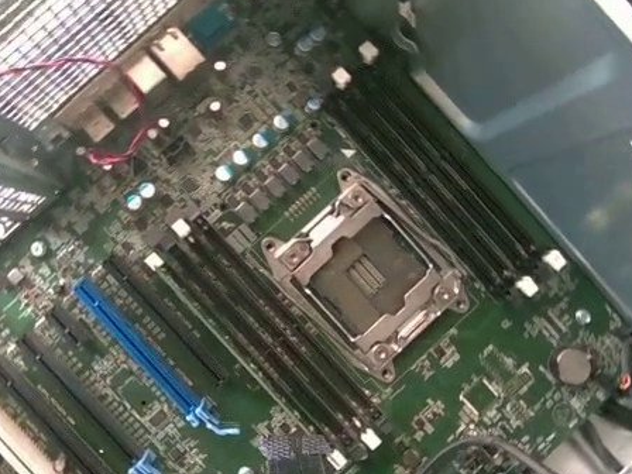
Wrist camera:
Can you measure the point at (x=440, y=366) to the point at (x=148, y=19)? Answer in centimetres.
about 23.6 cm
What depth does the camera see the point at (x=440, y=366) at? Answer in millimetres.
about 314 mm
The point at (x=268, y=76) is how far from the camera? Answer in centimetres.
about 30.8 cm
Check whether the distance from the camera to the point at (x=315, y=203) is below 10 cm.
no
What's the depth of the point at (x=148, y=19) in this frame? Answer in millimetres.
about 258 mm
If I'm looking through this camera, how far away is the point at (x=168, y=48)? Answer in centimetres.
about 27.2 cm
